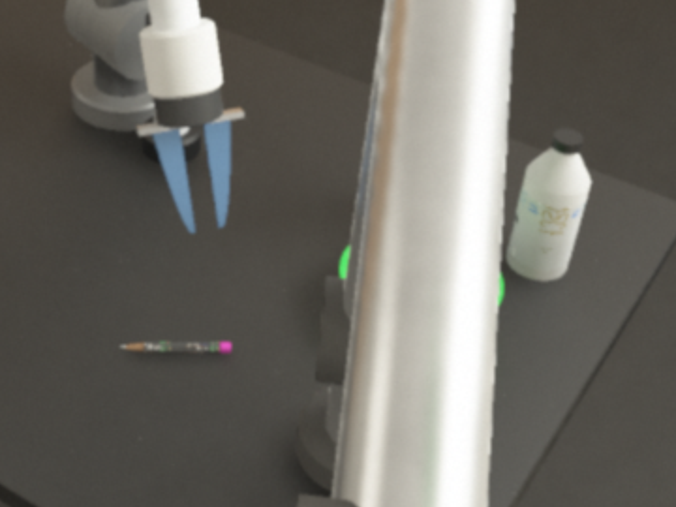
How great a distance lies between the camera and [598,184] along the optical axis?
4.951 ft

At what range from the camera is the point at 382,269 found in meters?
0.585

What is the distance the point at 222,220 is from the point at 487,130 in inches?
21.95

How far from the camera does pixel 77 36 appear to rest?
1472 millimetres

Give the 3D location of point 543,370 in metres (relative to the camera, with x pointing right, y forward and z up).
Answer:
(0.206, 1.251, -0.117)

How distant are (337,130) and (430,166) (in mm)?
954

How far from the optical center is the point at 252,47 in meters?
1.684

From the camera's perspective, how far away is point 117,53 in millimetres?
1417

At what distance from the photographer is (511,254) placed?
1.365 m

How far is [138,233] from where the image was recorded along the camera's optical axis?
1351mm

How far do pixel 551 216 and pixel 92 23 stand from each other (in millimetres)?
583

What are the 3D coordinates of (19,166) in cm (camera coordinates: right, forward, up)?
(-37.8, 142.4, 10.3)

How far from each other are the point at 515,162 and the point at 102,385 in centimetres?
62.2

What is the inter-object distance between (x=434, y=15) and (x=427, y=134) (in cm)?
7.4

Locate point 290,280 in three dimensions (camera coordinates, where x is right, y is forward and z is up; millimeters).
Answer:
(-52, 1316, -29)

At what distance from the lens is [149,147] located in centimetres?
144.3

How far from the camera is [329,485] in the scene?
109.5 centimetres
